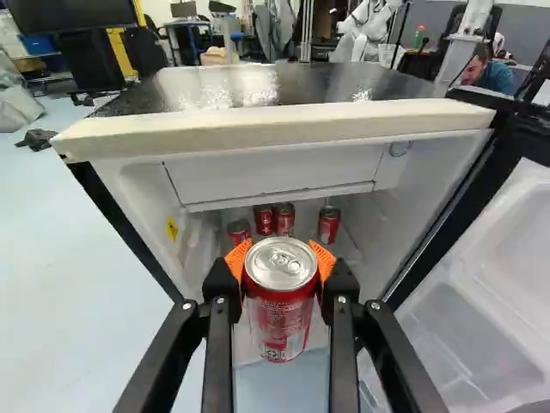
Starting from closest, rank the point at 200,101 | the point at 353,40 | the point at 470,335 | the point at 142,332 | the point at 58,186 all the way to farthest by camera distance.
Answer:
the point at 200,101 < the point at 470,335 < the point at 142,332 < the point at 58,186 < the point at 353,40

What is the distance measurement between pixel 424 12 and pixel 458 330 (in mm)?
3451

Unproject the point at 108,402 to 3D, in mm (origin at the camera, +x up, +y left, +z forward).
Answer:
(-601, 562, 632)

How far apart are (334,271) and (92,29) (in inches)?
167.75

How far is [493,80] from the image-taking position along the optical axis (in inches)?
57.11

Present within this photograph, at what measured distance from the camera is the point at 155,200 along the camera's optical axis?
0.870 feet

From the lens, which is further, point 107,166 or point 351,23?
point 351,23

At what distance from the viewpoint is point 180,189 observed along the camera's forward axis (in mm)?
302

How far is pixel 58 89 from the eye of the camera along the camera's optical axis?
13.055 feet

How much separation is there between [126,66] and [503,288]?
5876 mm

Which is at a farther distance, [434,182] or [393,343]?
[434,182]

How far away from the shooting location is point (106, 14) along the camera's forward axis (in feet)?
7.951

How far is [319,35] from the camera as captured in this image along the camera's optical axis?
4.631 metres

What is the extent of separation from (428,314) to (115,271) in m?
1.255

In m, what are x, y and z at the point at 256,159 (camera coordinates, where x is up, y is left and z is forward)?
(0.079, 0.038, 0.293)

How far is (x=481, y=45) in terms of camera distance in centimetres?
108.1

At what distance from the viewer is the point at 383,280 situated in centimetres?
47.2
